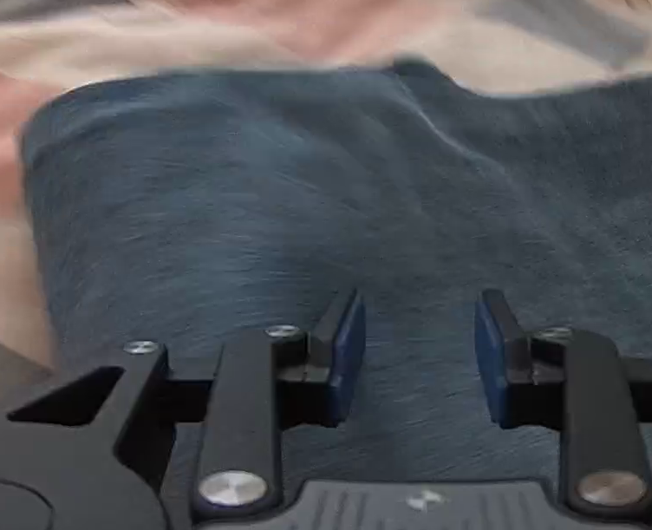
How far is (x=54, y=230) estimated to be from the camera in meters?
0.21

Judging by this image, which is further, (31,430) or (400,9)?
(400,9)

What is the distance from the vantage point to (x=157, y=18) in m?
0.34

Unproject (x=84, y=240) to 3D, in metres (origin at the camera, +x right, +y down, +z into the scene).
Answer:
(-0.082, -0.006, 0.207)

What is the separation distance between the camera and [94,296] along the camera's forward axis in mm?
195

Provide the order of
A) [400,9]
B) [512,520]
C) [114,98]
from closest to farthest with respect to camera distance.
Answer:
1. [512,520]
2. [114,98]
3. [400,9]

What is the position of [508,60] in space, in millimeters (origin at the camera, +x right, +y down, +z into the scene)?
(125, -140, 414)

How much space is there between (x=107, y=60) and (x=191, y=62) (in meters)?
0.04

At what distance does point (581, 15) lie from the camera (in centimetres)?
50.2

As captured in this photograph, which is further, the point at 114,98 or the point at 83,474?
the point at 114,98

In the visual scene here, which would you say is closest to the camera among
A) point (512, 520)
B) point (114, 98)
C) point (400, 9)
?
point (512, 520)

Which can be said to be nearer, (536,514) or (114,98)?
(536,514)

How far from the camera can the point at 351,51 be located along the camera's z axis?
1.252ft

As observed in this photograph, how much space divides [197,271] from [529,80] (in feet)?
0.97

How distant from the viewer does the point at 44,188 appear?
22.3cm

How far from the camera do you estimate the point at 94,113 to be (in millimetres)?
237

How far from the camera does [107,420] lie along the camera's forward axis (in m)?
0.08

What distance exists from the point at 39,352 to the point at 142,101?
10.7cm

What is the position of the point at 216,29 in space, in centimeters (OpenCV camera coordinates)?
(-6.6, -13.1, 34.8)

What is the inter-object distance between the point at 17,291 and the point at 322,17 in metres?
0.28

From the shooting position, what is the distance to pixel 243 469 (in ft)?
0.23

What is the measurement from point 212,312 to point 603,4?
0.52 meters

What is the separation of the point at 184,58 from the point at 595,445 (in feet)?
0.97
